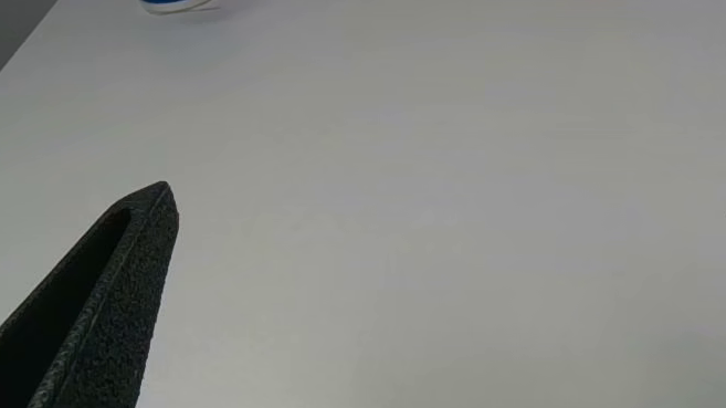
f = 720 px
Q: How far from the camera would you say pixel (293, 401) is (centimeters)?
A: 25.4 cm
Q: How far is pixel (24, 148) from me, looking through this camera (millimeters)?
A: 414 mm
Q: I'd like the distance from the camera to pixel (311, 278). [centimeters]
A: 30.0 cm
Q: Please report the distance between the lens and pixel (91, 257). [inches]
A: 4.0 in
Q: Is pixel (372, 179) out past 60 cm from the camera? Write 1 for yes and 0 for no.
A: 0
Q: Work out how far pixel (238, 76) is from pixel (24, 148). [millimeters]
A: 127 mm
